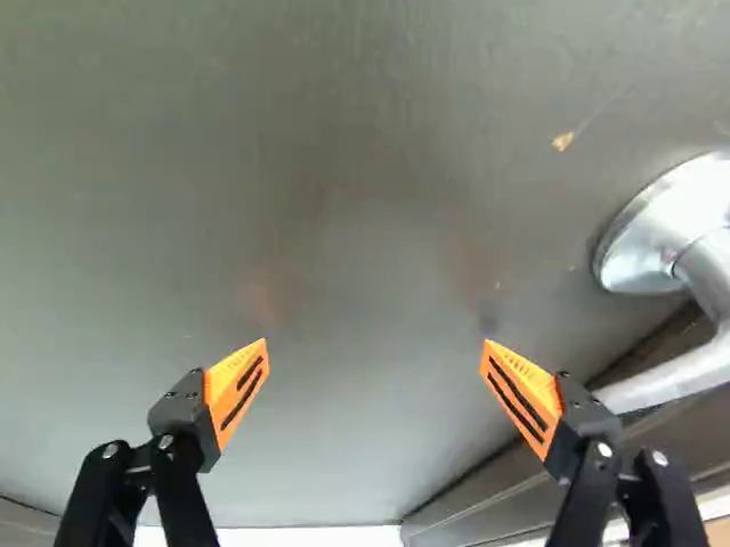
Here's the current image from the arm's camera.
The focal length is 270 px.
> How far does the camera sit from the point at column 285, row 251, in centimeters?
13.2cm
> Range to the point at column 349, row 276, in centimeters?
14.6cm
> Find the distance between the point at column 432, row 164 and the camera. (in centimeters)
11.0cm
